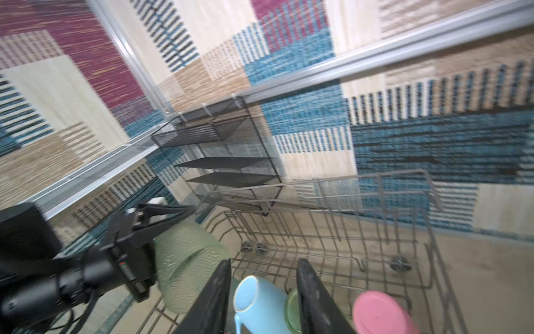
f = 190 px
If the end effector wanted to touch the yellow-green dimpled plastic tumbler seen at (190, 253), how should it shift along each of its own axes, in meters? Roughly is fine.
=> left 0.08 / down 0.09 / forward 0.08
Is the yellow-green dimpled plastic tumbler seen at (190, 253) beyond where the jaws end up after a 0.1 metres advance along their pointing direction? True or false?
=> false
